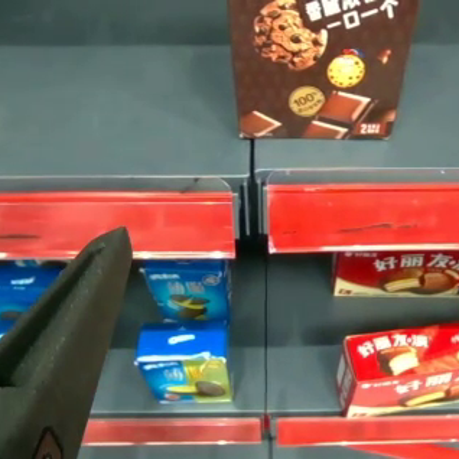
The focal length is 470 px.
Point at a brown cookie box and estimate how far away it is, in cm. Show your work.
Position in the image: (319, 65)
Endpoints: (234, 69), (404, 69)
Size in the image = 404 - 234 = 170 px
Physical size ≈ 9.6 cm
Depth = focal length · physical size / size in the image = 470 · 9.6 / 170 = 26.5 cm
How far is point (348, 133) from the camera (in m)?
0.299
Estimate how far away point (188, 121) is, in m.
0.305
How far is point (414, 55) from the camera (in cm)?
35.8
